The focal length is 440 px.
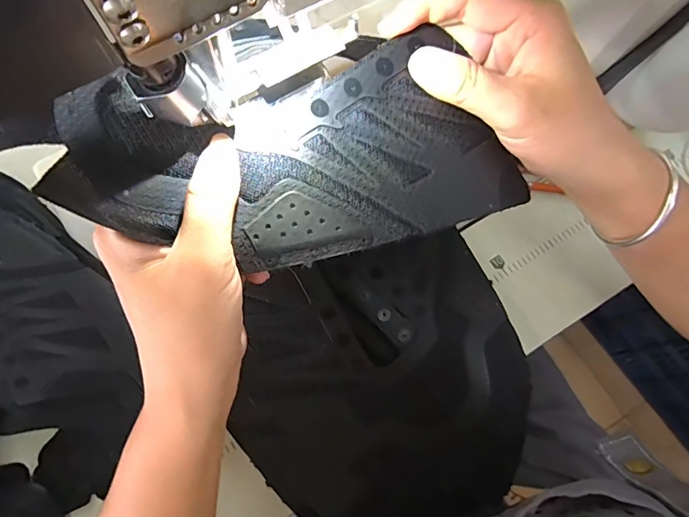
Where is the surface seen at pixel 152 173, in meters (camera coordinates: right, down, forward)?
(-0.081, -0.036, 0.185)

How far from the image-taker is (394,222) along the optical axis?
0.208 m

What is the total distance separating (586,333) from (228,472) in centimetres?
108.6

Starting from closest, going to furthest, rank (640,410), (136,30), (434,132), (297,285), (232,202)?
(136,30) → (232,202) → (434,132) → (297,285) → (640,410)

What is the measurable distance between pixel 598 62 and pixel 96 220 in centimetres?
34.5

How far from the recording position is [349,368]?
0.949ft

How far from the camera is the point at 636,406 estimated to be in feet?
3.579

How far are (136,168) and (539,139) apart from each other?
0.180 meters

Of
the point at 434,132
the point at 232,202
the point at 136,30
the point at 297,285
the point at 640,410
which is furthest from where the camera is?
the point at 640,410

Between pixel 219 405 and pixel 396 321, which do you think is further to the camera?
pixel 396 321

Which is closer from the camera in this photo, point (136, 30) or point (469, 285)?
point (136, 30)

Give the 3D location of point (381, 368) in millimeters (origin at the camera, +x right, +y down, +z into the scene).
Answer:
(25, 73, 293)

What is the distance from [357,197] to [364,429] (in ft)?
0.542

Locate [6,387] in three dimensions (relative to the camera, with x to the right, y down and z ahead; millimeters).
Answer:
(-238, 91, 307)

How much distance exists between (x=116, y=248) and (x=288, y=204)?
0.072m

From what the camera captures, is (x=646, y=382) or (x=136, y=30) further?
(x=646, y=382)

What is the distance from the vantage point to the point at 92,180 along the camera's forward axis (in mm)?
174

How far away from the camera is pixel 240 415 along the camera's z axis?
0.932 feet

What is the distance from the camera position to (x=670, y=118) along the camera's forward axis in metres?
0.341

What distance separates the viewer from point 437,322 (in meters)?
0.306

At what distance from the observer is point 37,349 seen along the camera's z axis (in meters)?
0.316

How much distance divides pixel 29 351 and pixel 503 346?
0.337 metres

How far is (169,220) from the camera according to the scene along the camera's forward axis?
185 mm
